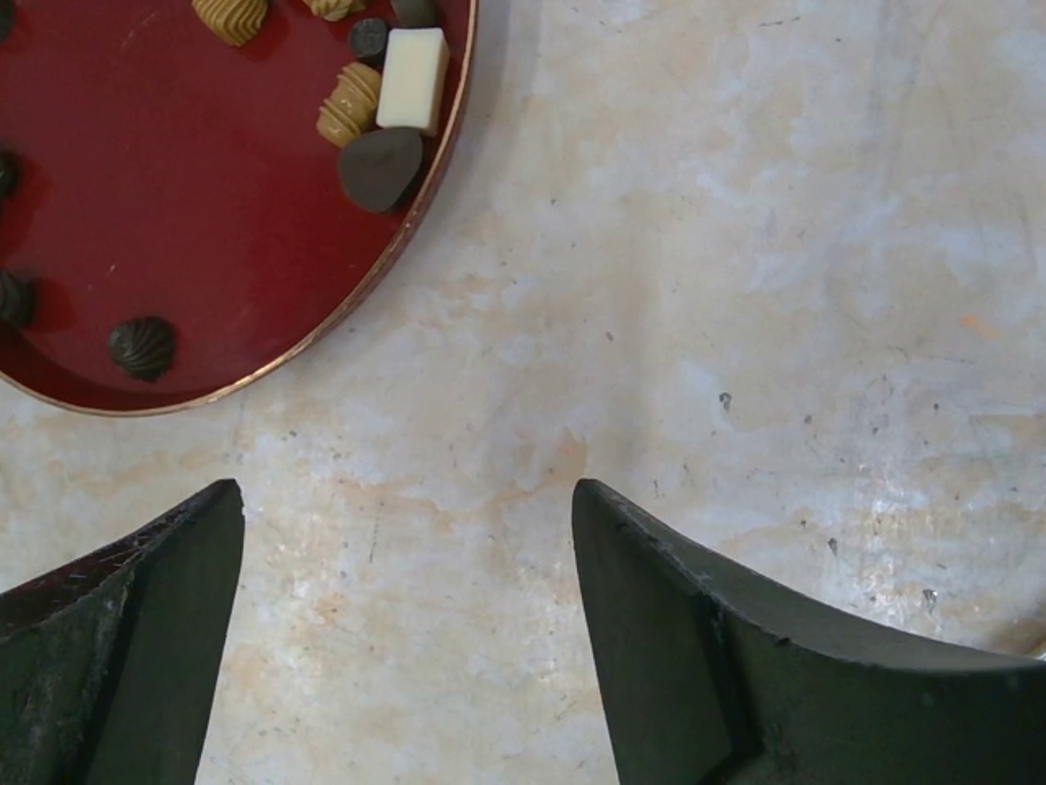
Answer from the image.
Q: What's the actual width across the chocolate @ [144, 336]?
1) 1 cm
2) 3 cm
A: 2)
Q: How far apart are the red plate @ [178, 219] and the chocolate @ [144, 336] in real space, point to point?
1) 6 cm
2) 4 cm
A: 1)
